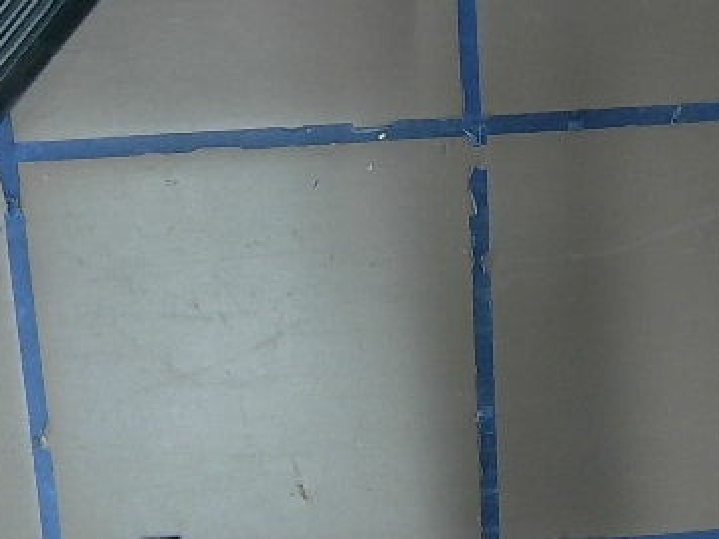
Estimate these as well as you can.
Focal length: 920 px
- depth of the surface at x=315, y=173
- Roughly 47.1 cm.
- depth of the surface at x=117, y=508
- Roughly 50.9 cm.
- depth of the surface at x=88, y=80
- Roughly 45.9 cm.
- depth of the surface at x=555, y=288
- Roughly 48.4 cm.
- depth of the surface at x=525, y=349
- Roughly 49.2 cm.
- depth of the surface at x=64, y=462
- Roughly 50.3 cm.
- Where along the depth axis is the surface at x=248, y=121, counting from the camera?
- Roughly 46.5 cm.
